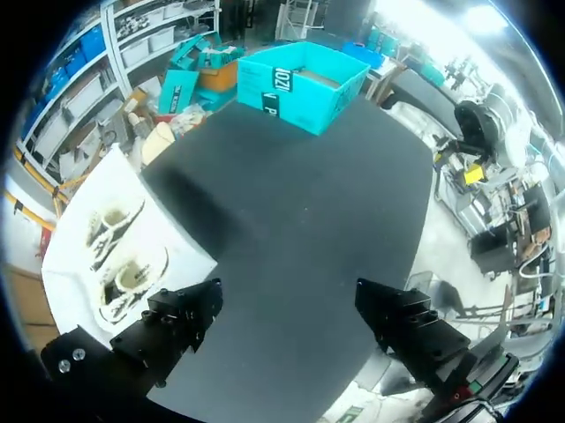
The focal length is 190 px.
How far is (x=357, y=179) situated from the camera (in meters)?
0.433

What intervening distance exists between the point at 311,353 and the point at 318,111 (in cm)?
52.5

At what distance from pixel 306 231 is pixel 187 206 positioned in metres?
0.252

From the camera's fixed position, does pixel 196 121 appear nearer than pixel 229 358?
No

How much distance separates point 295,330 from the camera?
0.291m

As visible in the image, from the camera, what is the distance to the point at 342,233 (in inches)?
14.73

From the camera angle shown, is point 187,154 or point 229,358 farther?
point 187,154

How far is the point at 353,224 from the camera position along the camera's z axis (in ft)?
1.264

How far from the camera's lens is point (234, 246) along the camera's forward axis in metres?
0.335

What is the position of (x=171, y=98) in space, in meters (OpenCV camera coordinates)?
(-0.922, -0.945, 1.039)

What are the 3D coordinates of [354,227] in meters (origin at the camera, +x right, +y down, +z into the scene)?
(0.142, 0.023, 0.383)

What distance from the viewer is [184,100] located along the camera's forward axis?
1.128 m

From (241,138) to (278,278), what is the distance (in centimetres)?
34.5

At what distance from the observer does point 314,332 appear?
11.56 inches

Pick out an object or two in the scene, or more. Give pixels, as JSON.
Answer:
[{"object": "white box", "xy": [191, 252]}]

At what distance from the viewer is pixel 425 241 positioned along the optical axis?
1251 mm

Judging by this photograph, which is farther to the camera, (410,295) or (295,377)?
(295,377)

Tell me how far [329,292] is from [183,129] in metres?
1.489
